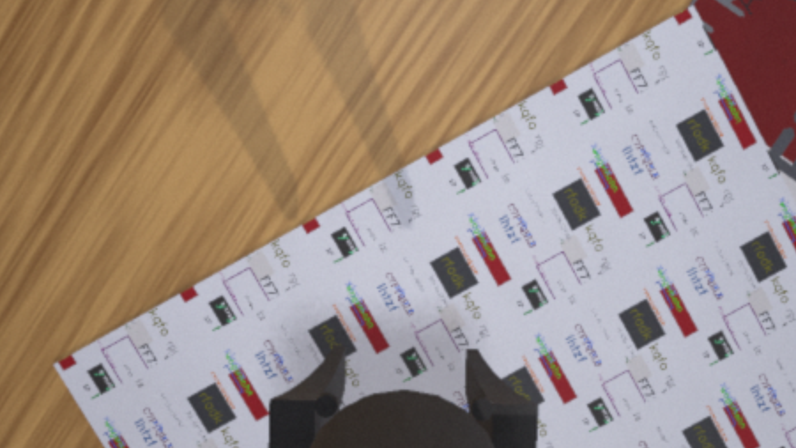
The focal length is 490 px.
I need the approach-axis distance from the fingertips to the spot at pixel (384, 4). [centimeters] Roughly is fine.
3
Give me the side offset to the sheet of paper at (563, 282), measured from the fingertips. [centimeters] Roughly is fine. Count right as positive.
6
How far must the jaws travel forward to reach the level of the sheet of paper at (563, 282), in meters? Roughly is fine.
0.03
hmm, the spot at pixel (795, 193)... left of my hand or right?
right
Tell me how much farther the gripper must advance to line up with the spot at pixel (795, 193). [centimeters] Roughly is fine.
3
